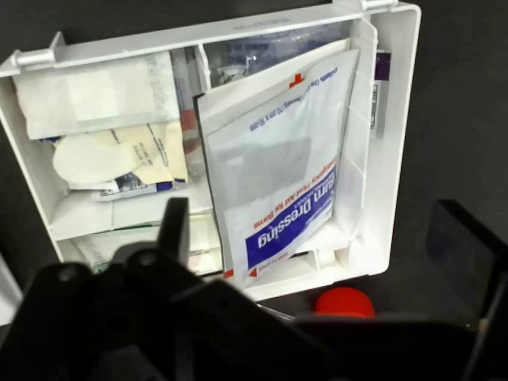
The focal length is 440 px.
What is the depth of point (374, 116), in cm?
29.1
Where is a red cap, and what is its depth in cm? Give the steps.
Position in the image: (345, 302)
Endpoints: (310, 299), (371, 302)
Apparent size = √((371 - 310)² + (302 - 299)²) = 61 px
Real size ≈ 5.6 cm
Depth = focal length × real size / apparent size = 440 × 5.6 / 61 = 40.4 cm
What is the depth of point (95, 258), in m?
0.317
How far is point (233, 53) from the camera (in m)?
0.249
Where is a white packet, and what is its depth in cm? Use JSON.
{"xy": [271, 148], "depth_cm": 24.8}
